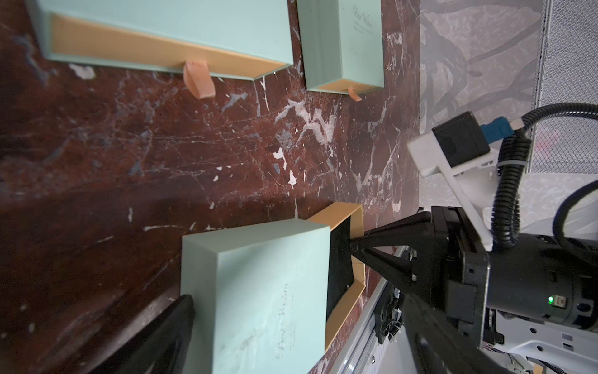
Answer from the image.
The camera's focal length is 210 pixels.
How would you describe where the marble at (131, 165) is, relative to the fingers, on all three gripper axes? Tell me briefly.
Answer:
You'd move 73 millimeters to the left, 54 millimeters up and 24 millimeters forward.
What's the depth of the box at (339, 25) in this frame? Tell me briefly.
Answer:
Approximately 150 millimeters.
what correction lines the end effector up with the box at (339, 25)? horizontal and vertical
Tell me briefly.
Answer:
Shift it 30 millimeters to the right and 117 millimeters up.
